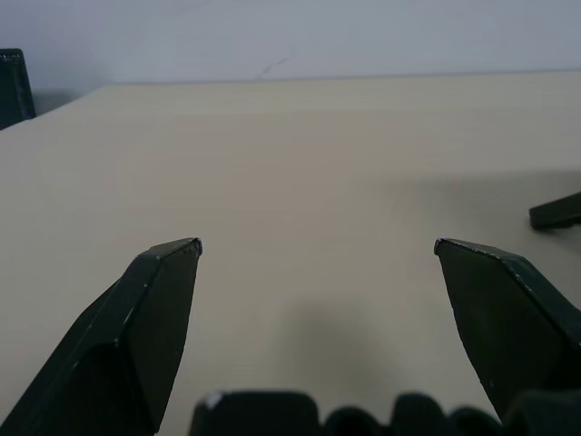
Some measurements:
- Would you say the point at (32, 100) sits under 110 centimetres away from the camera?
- Yes.
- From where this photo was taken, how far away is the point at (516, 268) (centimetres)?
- ~7.2 centimetres.
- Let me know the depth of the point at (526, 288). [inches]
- ~2.7 inches.
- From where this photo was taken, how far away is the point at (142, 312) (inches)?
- ~2.5 inches.
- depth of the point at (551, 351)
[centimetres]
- ~6.0 centimetres.
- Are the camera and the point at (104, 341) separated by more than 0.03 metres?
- Yes.
